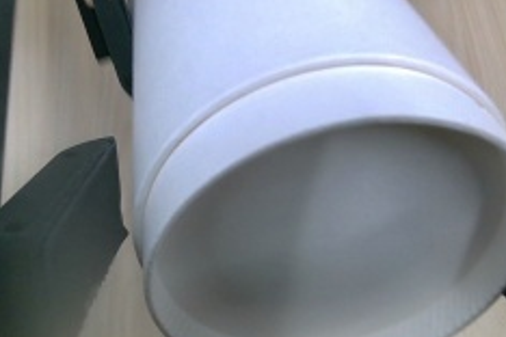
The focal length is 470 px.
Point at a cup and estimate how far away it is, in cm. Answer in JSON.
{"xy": [331, 234], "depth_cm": 7.9}
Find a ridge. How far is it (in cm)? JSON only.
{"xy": [310, 65], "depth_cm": 6.4}
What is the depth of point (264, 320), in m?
0.09
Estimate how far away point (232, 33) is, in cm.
7.3
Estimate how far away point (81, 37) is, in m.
0.29
